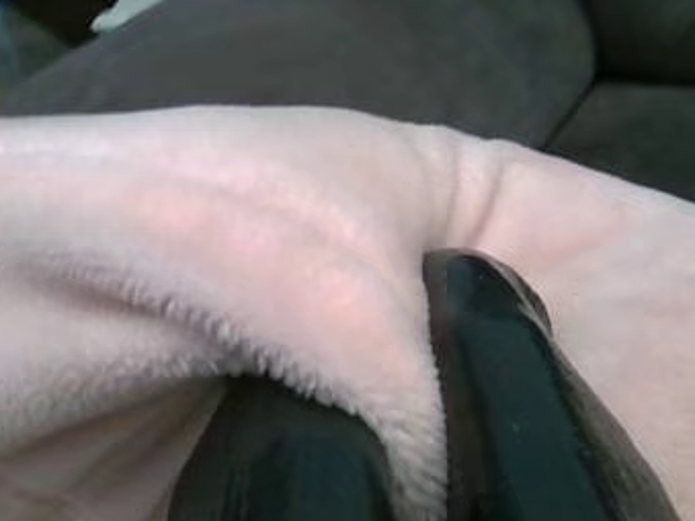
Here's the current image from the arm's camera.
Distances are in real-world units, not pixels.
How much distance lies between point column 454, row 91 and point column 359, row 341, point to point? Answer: approx. 50.8 cm
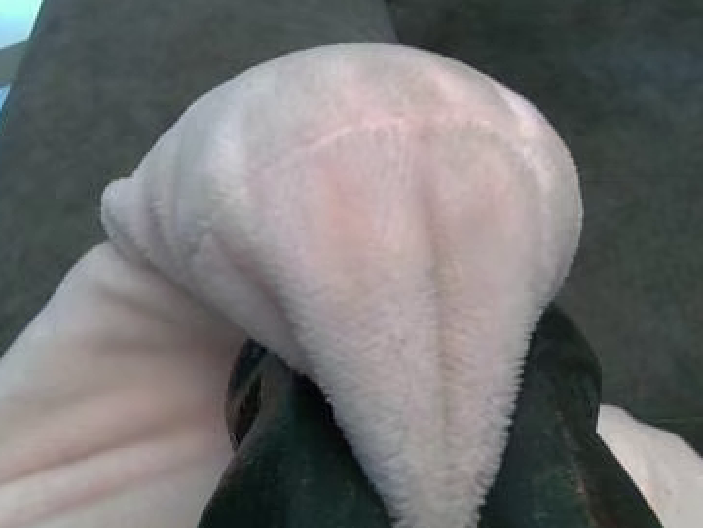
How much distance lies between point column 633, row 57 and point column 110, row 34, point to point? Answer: approx. 39.0 cm
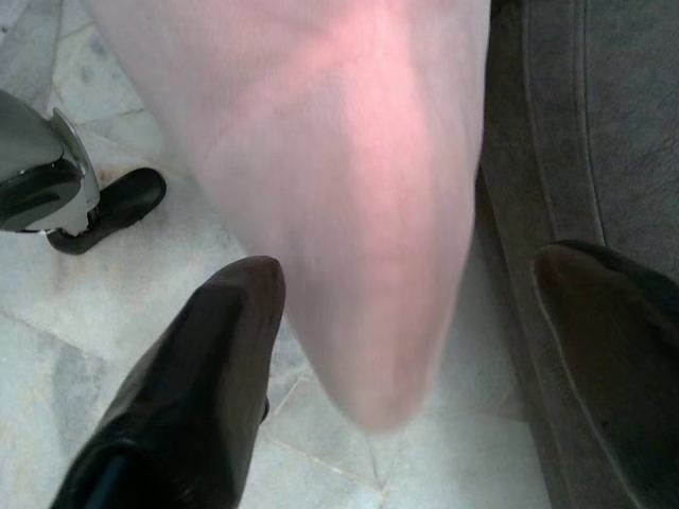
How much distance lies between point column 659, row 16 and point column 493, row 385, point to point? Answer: approx. 54.2 cm
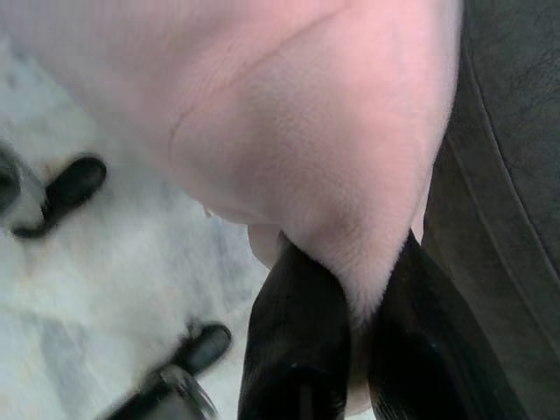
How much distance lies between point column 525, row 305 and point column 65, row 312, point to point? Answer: approx. 69.2 cm
